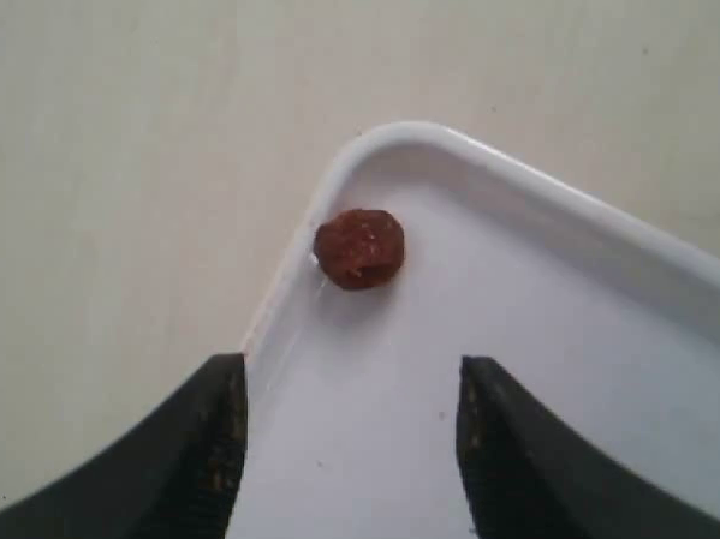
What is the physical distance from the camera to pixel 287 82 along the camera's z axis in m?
0.199

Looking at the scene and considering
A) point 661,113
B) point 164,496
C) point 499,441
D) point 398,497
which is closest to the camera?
point 164,496

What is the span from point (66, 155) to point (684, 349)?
0.733 ft

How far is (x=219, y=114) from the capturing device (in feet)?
0.683

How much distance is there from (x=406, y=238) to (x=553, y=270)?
0.045 m

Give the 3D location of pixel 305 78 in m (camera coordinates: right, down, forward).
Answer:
(-0.018, -0.065, 0.197)

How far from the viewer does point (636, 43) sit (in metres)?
0.165

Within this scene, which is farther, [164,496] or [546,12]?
[546,12]

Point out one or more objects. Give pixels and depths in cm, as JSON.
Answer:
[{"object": "white tray", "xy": [533, 178], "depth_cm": 17.2}]

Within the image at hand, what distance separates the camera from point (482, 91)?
17.8 centimetres

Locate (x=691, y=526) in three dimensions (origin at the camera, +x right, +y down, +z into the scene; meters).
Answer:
(0.036, 0.028, 0.067)

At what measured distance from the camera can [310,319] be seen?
7.84 inches

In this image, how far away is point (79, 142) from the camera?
228 mm

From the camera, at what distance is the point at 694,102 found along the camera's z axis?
16.1 centimetres

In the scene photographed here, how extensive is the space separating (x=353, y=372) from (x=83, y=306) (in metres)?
0.113

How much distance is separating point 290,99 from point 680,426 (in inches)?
6.03

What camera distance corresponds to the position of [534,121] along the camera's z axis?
0.174 metres

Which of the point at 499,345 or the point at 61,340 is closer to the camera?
the point at 499,345
